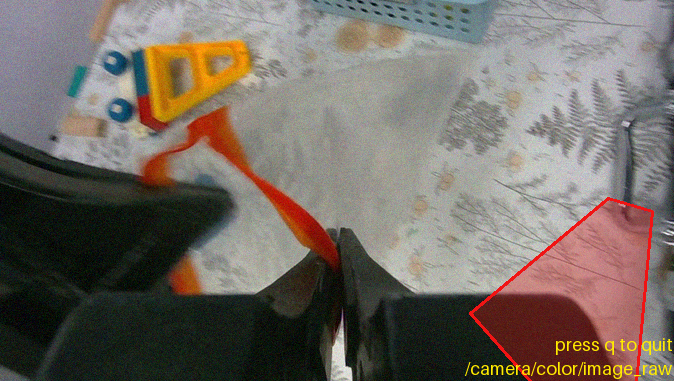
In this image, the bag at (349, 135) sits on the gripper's right.
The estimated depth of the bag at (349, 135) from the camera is 14.3in.
